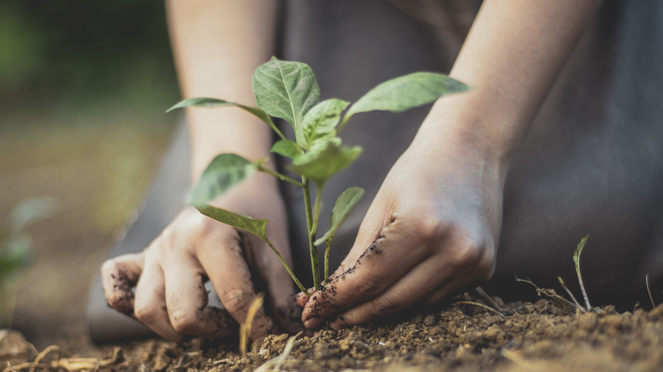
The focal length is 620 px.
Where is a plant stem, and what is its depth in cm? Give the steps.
Position in the image: (310, 230)
Endpoints: (304, 177), (317, 290)
Span in pixels = √((317 - 304)² + (290 - 177)²) = 114 px
Actual span ≈ 6.7 cm
Distance from the camera = focal length × actual span / span in pixels = 620 × 6.7 / 114 = 36.4 cm
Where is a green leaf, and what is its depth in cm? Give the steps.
Position in the image: (406, 93)
Endpoints: (350, 106), (463, 83)
Span in pixels = √((463 - 350)² + (106 - 83)²) = 115 px
Actual span ≈ 5.9 cm
Distance from the camera = focal length × actual span / span in pixels = 620 × 5.9 / 115 = 31.8 cm
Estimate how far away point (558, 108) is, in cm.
55.5
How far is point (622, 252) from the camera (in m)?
0.513
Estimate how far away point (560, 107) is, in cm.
55.5
